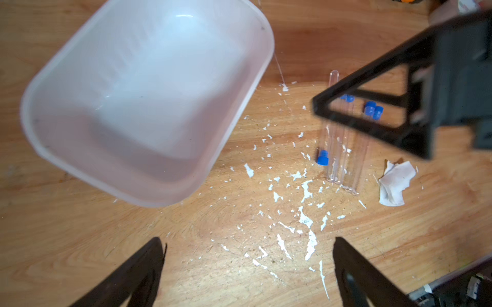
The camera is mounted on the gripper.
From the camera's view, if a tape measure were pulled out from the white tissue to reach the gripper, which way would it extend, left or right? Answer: left
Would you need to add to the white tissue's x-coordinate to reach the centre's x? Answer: no
